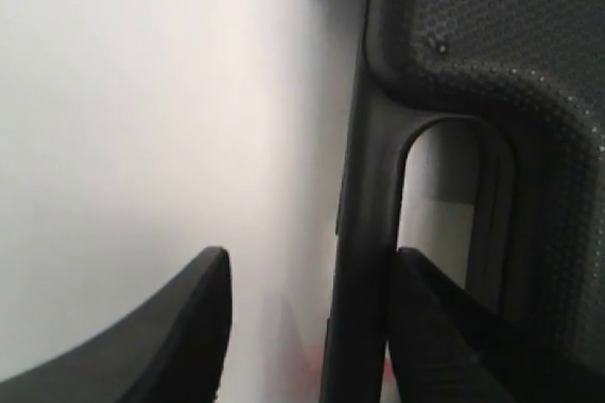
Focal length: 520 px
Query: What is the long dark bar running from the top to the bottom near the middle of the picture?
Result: It looks like a black handle.
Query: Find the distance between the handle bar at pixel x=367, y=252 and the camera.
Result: Approximately 12.0 centimeters
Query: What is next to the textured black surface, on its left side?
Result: A smooth black handle bar is next to it, with an opening between them.
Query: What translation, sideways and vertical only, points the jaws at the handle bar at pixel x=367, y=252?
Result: Right 1.3 centimeters, then up 1.3 centimeters
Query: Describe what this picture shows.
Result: A close-up from a gripper camera shows two dark gripper fingers reaching toward the handle of a black, textured, case-like object against a plain whitish surface.
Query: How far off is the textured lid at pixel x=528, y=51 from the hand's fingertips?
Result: Approximately 7.2 centimeters
